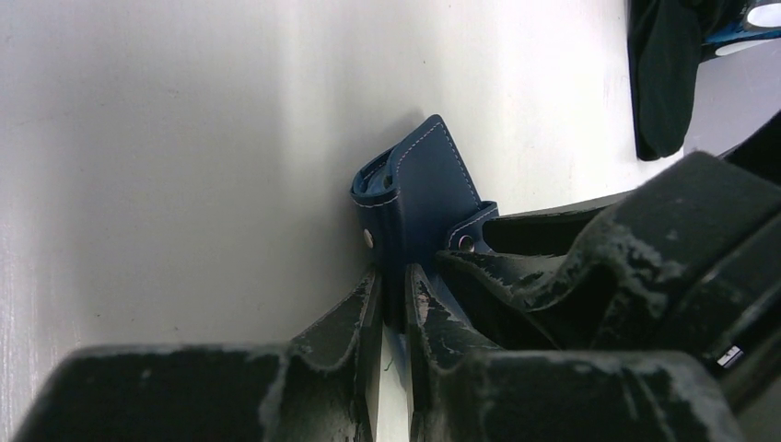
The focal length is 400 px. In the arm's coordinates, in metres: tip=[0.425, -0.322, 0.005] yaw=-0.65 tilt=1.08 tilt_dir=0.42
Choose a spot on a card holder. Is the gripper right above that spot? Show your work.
Card holder: at (424, 184)
Going straight down, the gripper lands at: (391, 271)
Error right in the image ≈ 0.006 m
Error up in the image ≈ 0.032 m
Image right, in the arm's axes = (cos(yaw), sin(yaw)) = (cos(-0.65), sin(-0.65)) = (0.796, -0.605)
Image up, in the arm's axes = (-sin(yaw), cos(yaw)) = (0.605, 0.796)
Move = error right * image right + error up * image up = 0.006 * (0.796, -0.605) + 0.032 * (0.605, 0.796) = (0.024, 0.022) m
New position = tip + move = (0.425, -0.322) + (0.024, 0.022) = (0.449, -0.300) m
Distance to move = sqrt(0.024^2 + 0.022^2) = 0.033 m
Lined up (within 0.02 m)? 0.033 >= 0.02, so no
